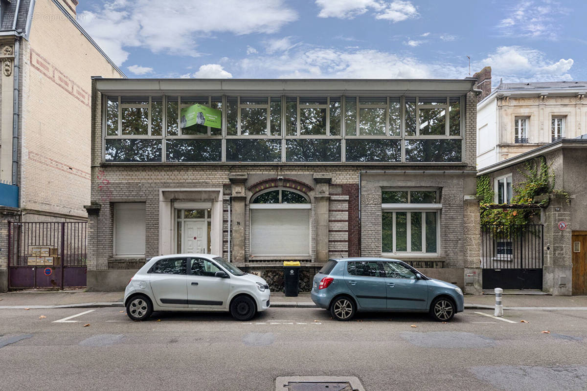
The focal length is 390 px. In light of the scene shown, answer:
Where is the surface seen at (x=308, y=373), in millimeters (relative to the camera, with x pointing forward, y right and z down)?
(5703, 221, 2635)

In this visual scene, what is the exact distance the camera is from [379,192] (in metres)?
13.5

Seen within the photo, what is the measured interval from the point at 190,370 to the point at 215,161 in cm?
877

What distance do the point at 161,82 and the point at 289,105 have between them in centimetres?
449

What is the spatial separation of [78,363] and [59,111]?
15.3 m

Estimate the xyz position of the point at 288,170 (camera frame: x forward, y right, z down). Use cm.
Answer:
(1359, -16, -87)

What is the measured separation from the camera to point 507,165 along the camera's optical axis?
16984 millimetres

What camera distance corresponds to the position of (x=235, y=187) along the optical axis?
526 inches

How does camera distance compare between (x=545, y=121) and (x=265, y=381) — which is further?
(x=545, y=121)

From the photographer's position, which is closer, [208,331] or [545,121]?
[208,331]

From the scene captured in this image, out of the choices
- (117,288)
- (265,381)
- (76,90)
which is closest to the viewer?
(265,381)

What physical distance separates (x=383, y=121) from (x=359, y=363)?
973 cm

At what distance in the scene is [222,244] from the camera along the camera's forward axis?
13.3 metres

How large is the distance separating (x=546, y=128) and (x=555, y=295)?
51.0ft

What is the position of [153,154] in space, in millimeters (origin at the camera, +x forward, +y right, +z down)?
(13664, -4963, -1446)

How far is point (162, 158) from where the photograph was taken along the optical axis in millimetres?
13609

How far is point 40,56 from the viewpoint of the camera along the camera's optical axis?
16.3 metres

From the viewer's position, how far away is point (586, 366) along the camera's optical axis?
6.12m

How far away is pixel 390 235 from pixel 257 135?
5.96 m

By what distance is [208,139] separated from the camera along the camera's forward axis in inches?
538

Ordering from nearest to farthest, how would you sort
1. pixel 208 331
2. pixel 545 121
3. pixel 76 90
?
pixel 208 331, pixel 76 90, pixel 545 121

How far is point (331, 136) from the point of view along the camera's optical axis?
1373 centimetres

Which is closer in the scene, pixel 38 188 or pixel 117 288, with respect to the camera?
pixel 117 288
